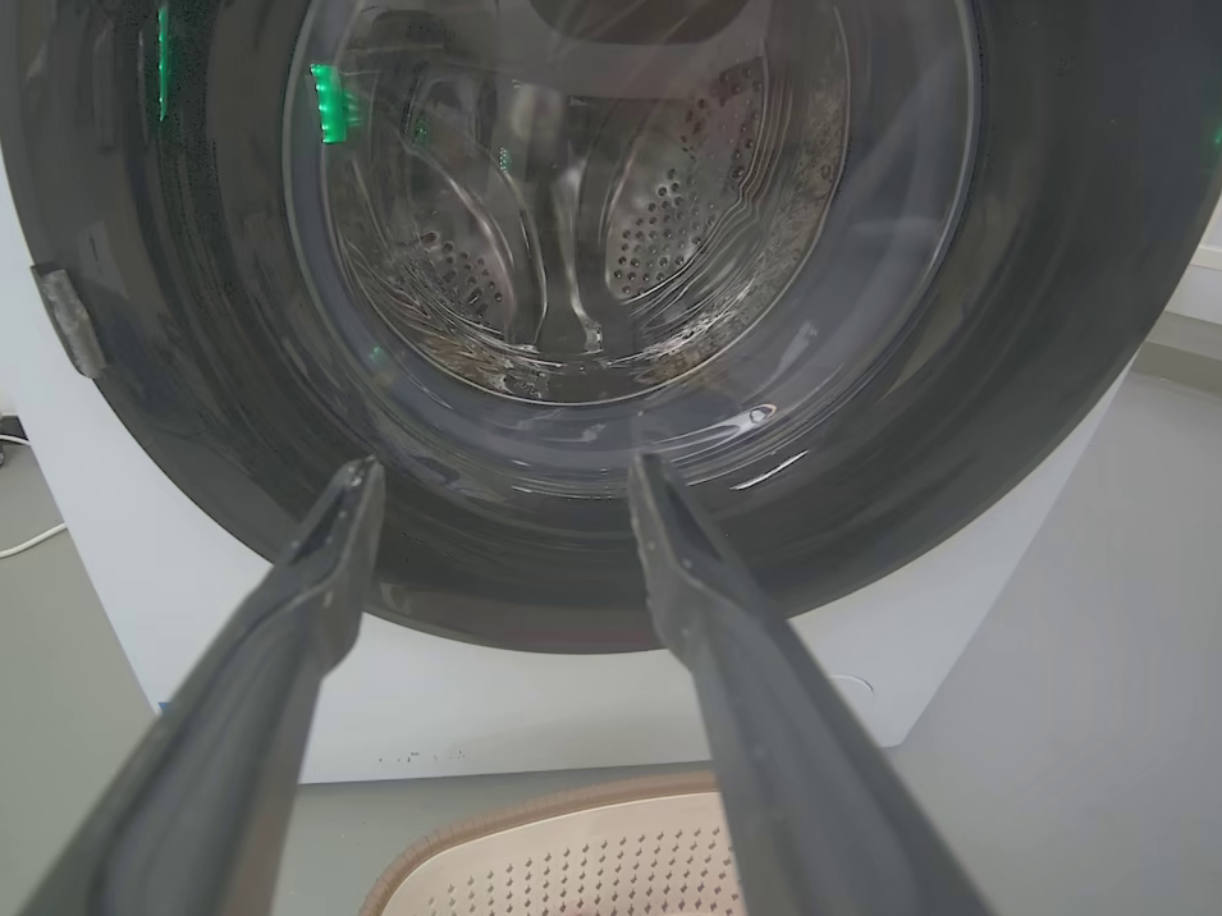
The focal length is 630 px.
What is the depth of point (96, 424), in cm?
32.0
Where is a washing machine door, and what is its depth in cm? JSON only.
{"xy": [1049, 315], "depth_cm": 28.5}
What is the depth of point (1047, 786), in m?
0.550
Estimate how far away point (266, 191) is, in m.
0.271
